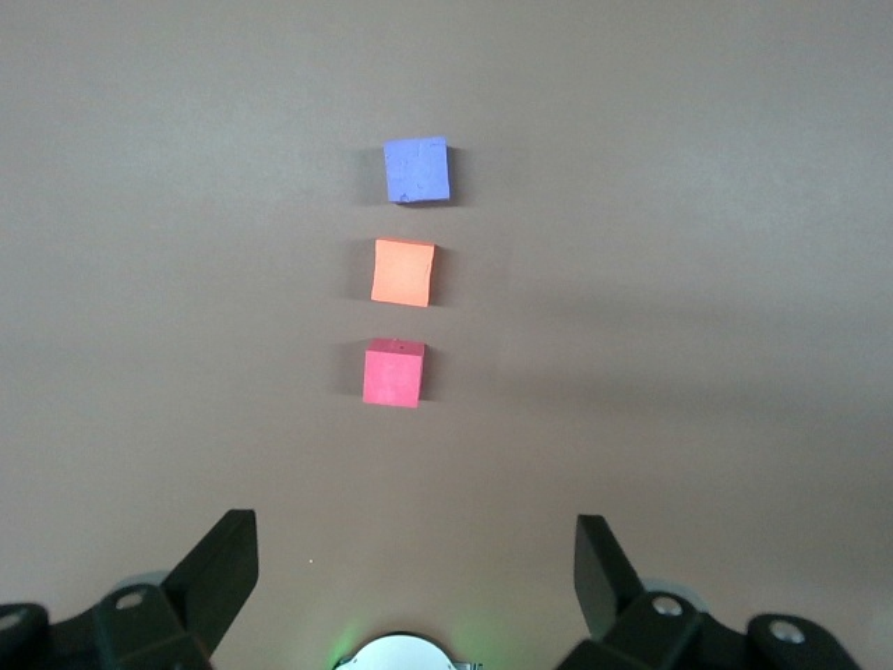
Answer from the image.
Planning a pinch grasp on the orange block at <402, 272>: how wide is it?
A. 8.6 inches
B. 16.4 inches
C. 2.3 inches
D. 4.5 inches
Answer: C. 2.3 inches
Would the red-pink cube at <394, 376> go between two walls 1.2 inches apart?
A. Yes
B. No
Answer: B. No
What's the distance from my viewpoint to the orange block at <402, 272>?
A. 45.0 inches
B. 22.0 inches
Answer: B. 22.0 inches
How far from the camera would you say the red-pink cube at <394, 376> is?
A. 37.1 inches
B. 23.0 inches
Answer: B. 23.0 inches
